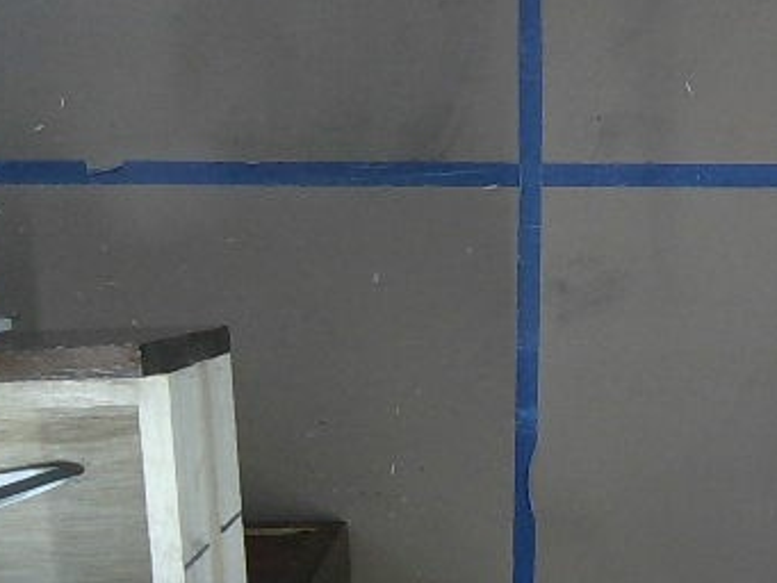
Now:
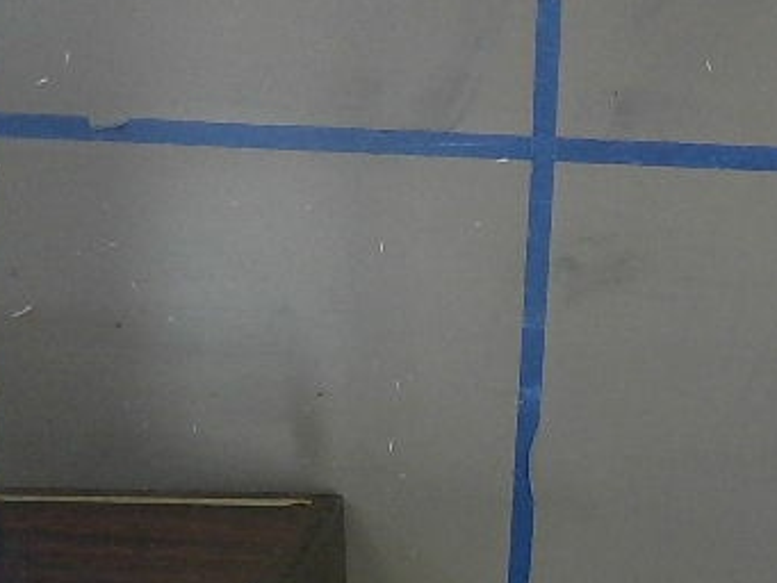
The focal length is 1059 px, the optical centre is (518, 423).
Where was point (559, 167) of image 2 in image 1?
[546, 192]
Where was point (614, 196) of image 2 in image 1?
[601, 218]
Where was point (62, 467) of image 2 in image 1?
hidden
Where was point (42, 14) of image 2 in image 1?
[36, 63]
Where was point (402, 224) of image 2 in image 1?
[394, 253]
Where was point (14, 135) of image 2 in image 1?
[13, 182]
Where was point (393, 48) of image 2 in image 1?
[379, 83]
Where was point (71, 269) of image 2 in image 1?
[73, 310]
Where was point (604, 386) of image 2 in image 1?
[600, 404]
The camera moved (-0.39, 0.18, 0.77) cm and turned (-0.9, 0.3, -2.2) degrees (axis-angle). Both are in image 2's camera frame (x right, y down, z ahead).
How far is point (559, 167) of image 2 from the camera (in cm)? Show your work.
Same point in image 1: (546, 192)
Lens distortion: small
Without the rotation = (546, 192) rotated by (0.9, -0.3, 2.2) degrees = (550, 176)
Disparity in x = 550 - 559 = -9 px, too small to triangulate
Depth: about 44.1 cm
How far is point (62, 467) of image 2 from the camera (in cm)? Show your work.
Same point in image 1: hidden, so can't triangulate
Depth: about 47.4 cm
